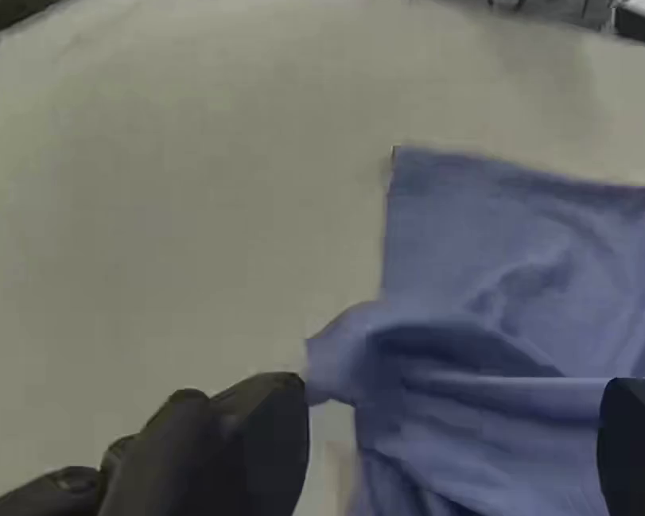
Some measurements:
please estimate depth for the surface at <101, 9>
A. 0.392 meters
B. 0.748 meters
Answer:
B
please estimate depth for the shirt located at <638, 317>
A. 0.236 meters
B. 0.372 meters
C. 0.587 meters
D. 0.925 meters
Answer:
A
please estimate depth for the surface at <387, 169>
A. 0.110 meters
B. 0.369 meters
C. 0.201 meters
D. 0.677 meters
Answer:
B
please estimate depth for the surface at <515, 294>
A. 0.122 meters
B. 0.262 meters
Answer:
B
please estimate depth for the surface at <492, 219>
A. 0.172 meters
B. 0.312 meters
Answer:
B
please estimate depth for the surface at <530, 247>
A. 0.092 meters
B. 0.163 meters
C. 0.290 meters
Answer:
C
